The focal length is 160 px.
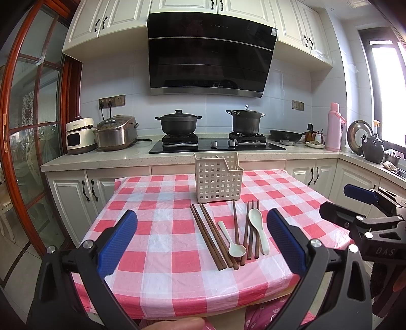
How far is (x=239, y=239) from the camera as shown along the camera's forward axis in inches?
12.90

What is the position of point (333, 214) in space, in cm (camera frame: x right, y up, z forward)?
(12.9, -4.7, 10.8)

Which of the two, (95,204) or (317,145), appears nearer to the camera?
(95,204)

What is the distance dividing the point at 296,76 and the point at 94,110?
1994 mm

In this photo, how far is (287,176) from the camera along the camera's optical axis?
0.71 metres

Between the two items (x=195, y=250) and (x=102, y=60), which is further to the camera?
(x=102, y=60)

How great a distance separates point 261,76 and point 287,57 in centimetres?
46.0

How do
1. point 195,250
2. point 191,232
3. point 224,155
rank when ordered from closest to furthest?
point 195,250
point 191,232
point 224,155

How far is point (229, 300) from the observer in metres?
0.19

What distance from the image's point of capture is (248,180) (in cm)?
67.6

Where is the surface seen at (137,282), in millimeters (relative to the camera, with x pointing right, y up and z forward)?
(-118, -209, 210)

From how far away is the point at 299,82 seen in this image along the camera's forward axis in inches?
49.05

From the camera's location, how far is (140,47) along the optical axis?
95.6cm

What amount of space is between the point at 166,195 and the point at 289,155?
27.05 inches

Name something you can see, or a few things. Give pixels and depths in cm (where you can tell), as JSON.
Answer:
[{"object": "pink flask", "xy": [334, 127], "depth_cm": 86.3}, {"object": "rice cooker", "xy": [115, 132], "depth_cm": 82.6}, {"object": "wood-framed glass door", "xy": [28, 142]}, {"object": "kitchen counter", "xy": [106, 158], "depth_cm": 71.2}, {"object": "wok", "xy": [285, 136], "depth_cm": 114.2}, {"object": "cream lattice utensil basket", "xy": [217, 180], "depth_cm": 47.4}]

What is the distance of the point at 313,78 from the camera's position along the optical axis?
119.4 cm

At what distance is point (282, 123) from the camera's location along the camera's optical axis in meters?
1.36

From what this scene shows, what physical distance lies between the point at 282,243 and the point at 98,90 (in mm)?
1523
